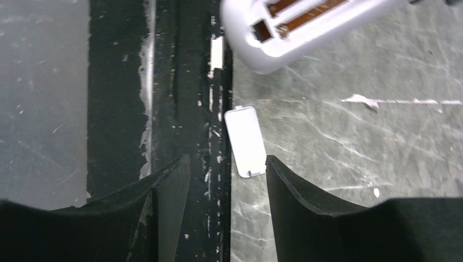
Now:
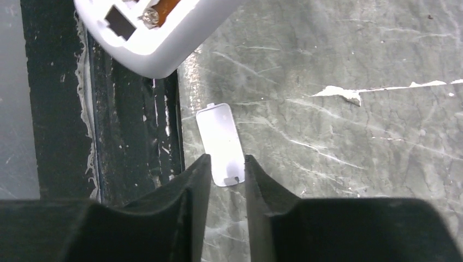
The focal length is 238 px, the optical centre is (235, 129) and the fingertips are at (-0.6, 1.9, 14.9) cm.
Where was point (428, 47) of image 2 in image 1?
[428, 74]
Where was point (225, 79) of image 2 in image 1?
[275, 78]
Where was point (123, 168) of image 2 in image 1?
[174, 147]
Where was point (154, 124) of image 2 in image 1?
[207, 109]
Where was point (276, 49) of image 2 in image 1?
[318, 59]
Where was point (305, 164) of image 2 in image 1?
[333, 154]
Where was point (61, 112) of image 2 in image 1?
[119, 89]
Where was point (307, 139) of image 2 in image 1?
[336, 135]
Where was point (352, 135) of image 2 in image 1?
[370, 134]
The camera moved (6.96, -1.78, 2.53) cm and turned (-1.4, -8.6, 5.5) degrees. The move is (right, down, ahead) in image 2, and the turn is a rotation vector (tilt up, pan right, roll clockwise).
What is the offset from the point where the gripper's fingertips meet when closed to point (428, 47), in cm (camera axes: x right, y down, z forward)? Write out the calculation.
Match in image 1: (428, 74)
Lens distortion: small
Without the rotation = (428, 74) rotated by (1.4, 8.6, -5.5) degrees = (490, 36)
Disparity in x = 490 − 428 = 62 px
Pixels from centre = 490 − 235 = 255 px
Depth = (focal length × move right − pixels from centre × move ahead) ÷ disparity = (238 × 6.96 − 255 × 2.53) ÷ 62 = (1656.48 − 645.15) ÷ 62 = 1011.33 ÷ 62 = 16.3 cm
Right of the camera ≈ 13.4 cm
Down from the camera ≈ -5.7 cm
Offset = (right, down, depth) − fingertips = (13.4, -5.7, 16.3) − (-0.6, 1.9, 14.9) = (14.0, -7.6, 1.4) cm
If I closed now, would that point be between the fingertips? no
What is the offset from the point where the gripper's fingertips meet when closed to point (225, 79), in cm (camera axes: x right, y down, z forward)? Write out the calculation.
Match in image 1: (275, 78)
Lens distortion: small
Without the rotation = (275, 78) rotated by (1.4, 8.6, -5.5) degrees = (308, 64)
Disparity in x = 308 − 225 = 83 px
Pixels from centre = 308 − 235 = 73 px
Depth = (focal length × move right − pixels from centre × move ahead) ÷ disparity = (238 × 6.96 − 73 × 2.53) ÷ 83 = (1656.48 − 184.69) ÷ 83 = 1471.79 ÷ 83 = 17.7 cm
Right of the camera = (x − centre x) × depth ÷ focal length = (225 − 235) × 17.7 ÷ 238 = -0.7 cm
Down from the camera = (y − centre y) × depth ÷ focal length = (79 − 129) × 17.7 ÷ 238 = -3.7 cm
Offset = (right, down, depth) − fingertips = (-0.7, -3.7, 17.7) − (-0.6, 1.9, 14.9) = (-0.1, -5.6, 2.8) cm
If I closed now, would that point be between the fingertips? no
